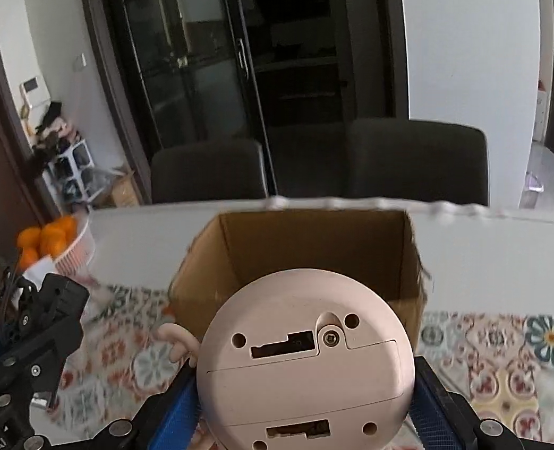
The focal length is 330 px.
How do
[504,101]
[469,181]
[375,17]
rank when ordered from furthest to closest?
1. [375,17]
2. [504,101]
3. [469,181]

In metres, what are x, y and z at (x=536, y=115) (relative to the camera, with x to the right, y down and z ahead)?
(2.685, -1.314, 2.546)

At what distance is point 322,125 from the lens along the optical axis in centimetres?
337.6

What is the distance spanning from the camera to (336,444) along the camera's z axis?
78 millimetres

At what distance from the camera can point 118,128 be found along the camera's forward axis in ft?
5.737

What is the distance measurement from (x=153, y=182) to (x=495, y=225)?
2.886 feet

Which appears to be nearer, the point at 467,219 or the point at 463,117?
the point at 467,219

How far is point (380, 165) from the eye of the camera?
2.600ft

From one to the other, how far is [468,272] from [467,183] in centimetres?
36.2

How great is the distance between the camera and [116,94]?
164.0cm

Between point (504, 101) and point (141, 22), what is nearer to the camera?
point (504, 101)

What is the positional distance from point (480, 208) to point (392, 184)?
0.253 meters

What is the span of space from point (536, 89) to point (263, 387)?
5.215 feet

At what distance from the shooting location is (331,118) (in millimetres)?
3285

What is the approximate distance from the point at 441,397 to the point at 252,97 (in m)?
1.654

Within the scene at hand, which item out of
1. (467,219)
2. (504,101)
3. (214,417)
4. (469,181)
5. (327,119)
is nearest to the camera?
(214,417)

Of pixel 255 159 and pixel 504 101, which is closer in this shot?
pixel 255 159

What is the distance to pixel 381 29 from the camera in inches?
50.40

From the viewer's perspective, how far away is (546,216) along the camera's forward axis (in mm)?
523

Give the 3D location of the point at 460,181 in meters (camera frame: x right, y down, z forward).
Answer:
(0.447, -0.122, 0.716)

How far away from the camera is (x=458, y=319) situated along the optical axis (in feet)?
1.240

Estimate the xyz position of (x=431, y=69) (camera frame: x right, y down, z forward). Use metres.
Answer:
(0.613, -0.673, 1.146)

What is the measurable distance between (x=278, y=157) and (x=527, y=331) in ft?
8.778
